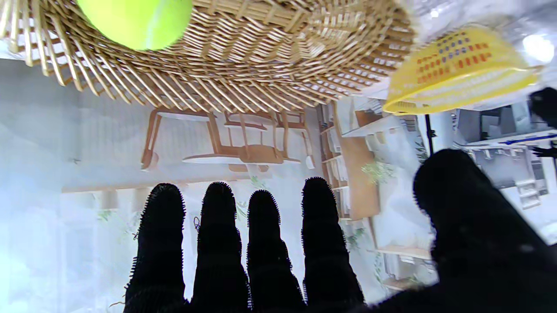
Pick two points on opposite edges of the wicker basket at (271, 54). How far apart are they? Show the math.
True span ~ 29.6 cm
Edges: (25, 56), (404, 56)
Apparent span = 404 - 25 = 379 px
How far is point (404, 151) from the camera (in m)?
1.128
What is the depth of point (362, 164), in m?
1.020
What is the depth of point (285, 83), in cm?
32.1
